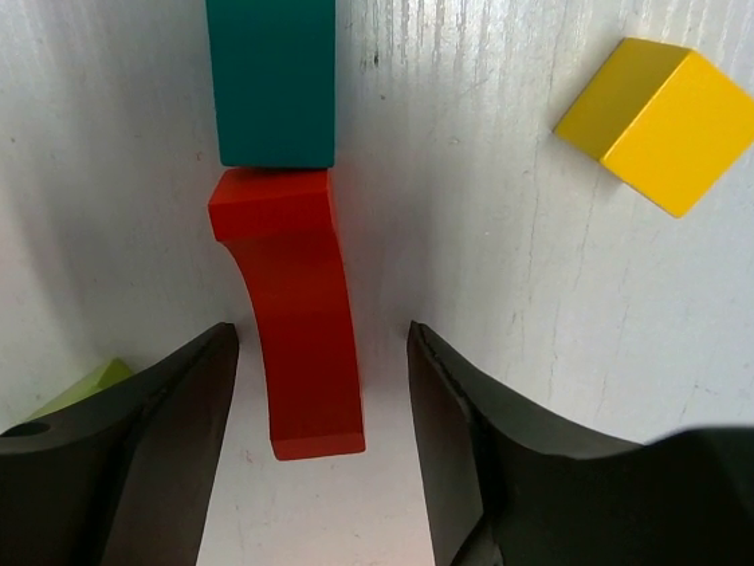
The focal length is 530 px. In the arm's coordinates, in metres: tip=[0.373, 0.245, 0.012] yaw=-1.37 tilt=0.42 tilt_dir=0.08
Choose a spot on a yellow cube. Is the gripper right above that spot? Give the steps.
Yellow cube: pixel (662, 124)
Where the gripper would land: (321, 334)
Gap right in the image ≈ 0.067 m
Gap up in the image ≈ 0.064 m
Image right, in the arm's axes = (cos(yaw), sin(yaw)) = (cos(-1.37), sin(-1.37)) = (0.199, -0.980)
Image up, in the arm's axes = (-sin(yaw), cos(yaw)) = (0.980, 0.199)
Move = gap right · image right + gap up · image up = 0.067 · (0.199, -0.980) + 0.064 · (0.980, 0.199) = (0.076, -0.053) m
New position = tip + move = (0.373, 0.245) + (0.076, -0.053) = (0.449, 0.192) m
Length of the move = √(0.076² + (-0.053)²) = 0.093 m
Lined up (within 0.02 m)? 0.093 ≥ 0.02, so no
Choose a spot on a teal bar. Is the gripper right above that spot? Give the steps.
Teal bar: pixel (270, 54)
Where the gripper would land: (321, 334)
Gap right in the image ≈ -0.009 m
Gap up in the image ≈ 0.074 m
Image right, in the arm's axes = (cos(yaw), sin(yaw)) = (cos(-1.37), sin(-1.37)) = (0.199, -0.980)
Image up, in the arm's axes = (-sin(yaw), cos(yaw)) = (0.980, 0.199)
Move = gap right · image right + gap up · image up = -0.009 · (0.199, -0.980) + 0.074 · (0.980, 0.199) = (0.071, 0.024) m
New position = tip + move = (0.373, 0.245) + (0.071, 0.024) = (0.444, 0.269) m
Length of the move = √(0.071² + 0.024²) = 0.075 m
Lined up (within 0.02 m)? 0.075 ≥ 0.02, so no
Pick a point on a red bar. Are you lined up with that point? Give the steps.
Red bar: pixel (297, 309)
Where the gripper would land: (321, 334)
Gap right in the image ≈ -0.006 m
Gap up in the image ≈ 0.017 m
Image right, in the arm's axes = (cos(yaw), sin(yaw)) = (cos(-1.37), sin(-1.37)) = (0.199, -0.980)
Image up, in the arm's axes = (-sin(yaw), cos(yaw)) = (0.980, 0.199)
Move = gap right · image right + gap up · image up = -0.006 · (0.199, -0.980) + 0.017 · (0.980, 0.199) = (0.015, 0.009) m
New position = tip + move = (0.373, 0.245) + (0.015, 0.009) = (0.388, 0.254) m
Length of the move = √(0.015² + 0.009²) = 0.017 m
Lined up (within 0.02 m)? 0.017 < 0.02, so yes
